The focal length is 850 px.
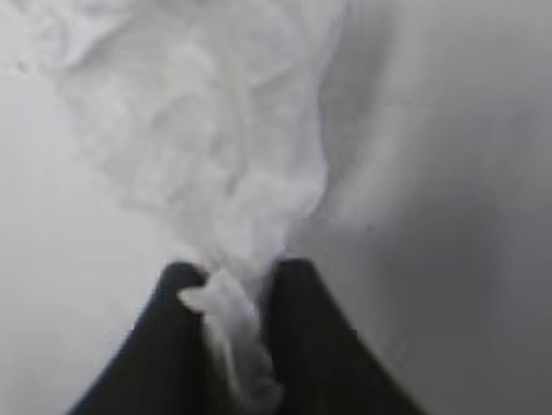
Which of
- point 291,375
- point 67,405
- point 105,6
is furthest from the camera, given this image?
point 67,405

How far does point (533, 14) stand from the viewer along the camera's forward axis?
146mm

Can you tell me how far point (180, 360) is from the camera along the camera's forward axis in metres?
0.093

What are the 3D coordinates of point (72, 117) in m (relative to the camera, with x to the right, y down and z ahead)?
(-0.035, -0.015, 0.146)

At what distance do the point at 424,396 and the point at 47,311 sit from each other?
71 mm

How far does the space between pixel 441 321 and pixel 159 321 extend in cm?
7.3

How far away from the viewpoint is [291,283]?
0.111 metres

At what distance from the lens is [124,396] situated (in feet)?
0.282

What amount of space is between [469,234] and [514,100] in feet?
0.082

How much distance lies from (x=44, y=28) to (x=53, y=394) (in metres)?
0.068

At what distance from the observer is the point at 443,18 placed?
0.146 metres

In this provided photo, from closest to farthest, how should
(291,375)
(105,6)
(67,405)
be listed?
(291,375) → (105,6) → (67,405)

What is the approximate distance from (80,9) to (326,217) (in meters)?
0.056

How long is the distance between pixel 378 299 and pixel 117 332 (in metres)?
0.048

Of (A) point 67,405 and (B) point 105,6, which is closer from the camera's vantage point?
(B) point 105,6

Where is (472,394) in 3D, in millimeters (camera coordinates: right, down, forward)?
(36, 34, 161)

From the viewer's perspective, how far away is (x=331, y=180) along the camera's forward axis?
0.152 meters

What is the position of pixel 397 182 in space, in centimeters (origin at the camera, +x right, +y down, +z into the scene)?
(2.2, -0.5, 15.3)

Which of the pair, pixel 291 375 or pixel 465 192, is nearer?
pixel 291 375

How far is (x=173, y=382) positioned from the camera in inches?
3.48

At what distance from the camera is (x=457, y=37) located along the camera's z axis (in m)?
0.147

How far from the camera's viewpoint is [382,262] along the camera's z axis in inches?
6.14
